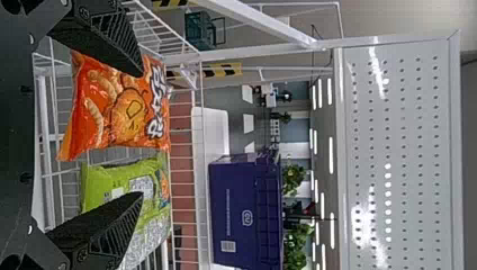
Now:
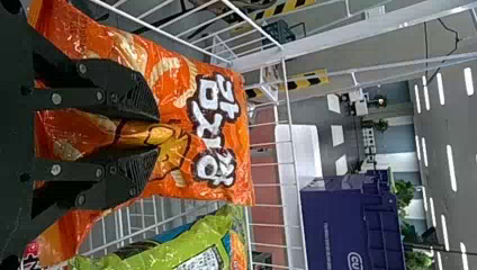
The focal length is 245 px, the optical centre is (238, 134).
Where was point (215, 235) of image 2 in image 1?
[151, 169]
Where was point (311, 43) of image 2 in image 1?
[218, 55]
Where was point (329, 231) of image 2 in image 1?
[229, 196]
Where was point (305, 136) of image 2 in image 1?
[216, 119]
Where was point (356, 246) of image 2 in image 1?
[248, 205]
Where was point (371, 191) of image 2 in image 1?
[262, 163]
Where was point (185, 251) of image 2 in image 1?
[135, 172]
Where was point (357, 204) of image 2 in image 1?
[251, 173]
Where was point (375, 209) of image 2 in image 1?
[263, 176]
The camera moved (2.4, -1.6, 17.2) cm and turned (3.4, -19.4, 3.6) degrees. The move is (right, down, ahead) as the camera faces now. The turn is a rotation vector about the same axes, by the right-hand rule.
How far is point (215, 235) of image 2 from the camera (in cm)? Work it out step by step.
In image 1: (151, 169)
Lens distortion: small
Without the rotation = (151, 169) rotated by (-3.4, 19.4, -3.6) degrees = (240, 184)
Parallax in y = 184 - 235 = -51 px
Pixels from centre = 184 - 134 = 50 px
Depth = (focal length · move down - pixels from centre · move ahead) / parallax = (245 · (-1.6) - 50 · 17.2) / (-51) = (-392 - 860) / (-51) = -1252 / (-51) = 24.5 cm
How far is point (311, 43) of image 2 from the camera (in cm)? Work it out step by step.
In image 1: (218, 55)
Lens distortion: small
Without the rotation = (218, 55) rotated by (-3.4, 19.4, -3.6) degrees = (297, 68)
Parallax in y = 68 - 43 = 25 px
Pixels from centre = 68 - 134 = -66 px
Depth = (focal length · move down - pixels from centre · move ahead) / parallax = (245 · (-1.6) - (-66) · 17.2) / 25 = (-392 - (-1135.2)) / 25 = 743.2 / 25 = 29.7 cm
